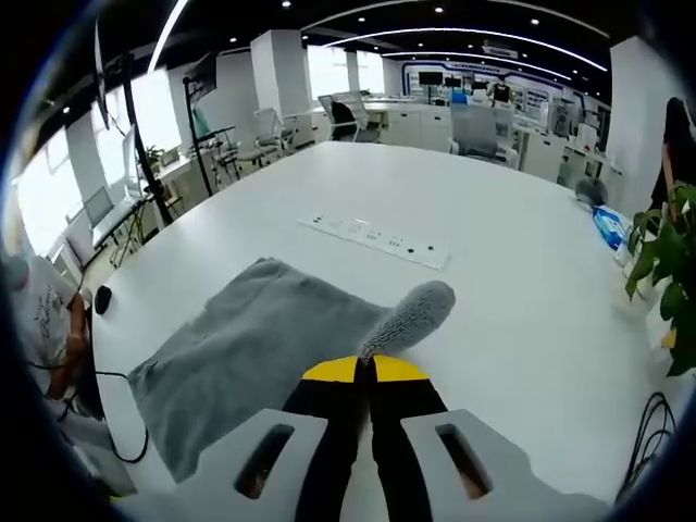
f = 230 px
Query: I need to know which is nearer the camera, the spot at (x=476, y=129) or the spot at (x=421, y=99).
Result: the spot at (x=476, y=129)
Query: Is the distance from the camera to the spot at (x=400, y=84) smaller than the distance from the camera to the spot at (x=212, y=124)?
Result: no
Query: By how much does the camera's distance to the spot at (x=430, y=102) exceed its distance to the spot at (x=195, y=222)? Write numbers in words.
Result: four hundred fourteen centimetres
